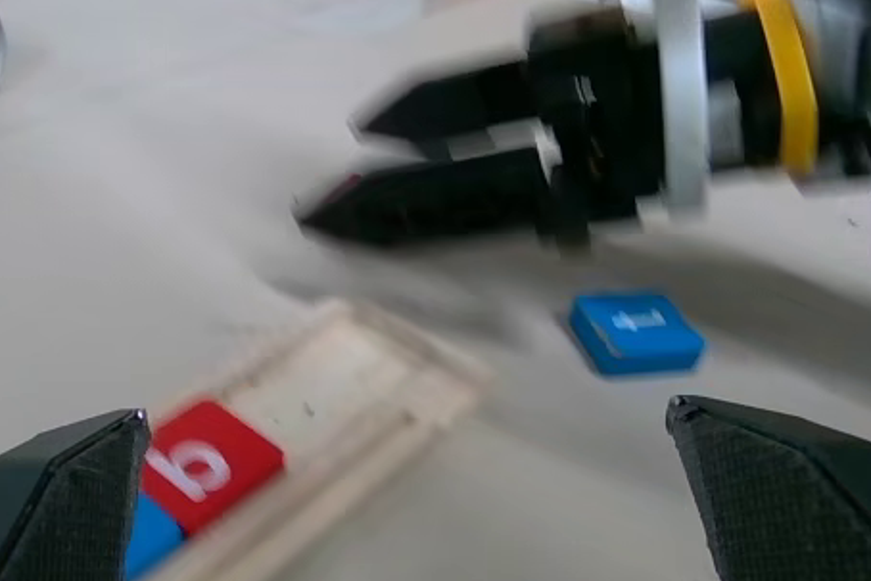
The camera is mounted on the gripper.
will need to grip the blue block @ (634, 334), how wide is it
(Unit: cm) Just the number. 3.5
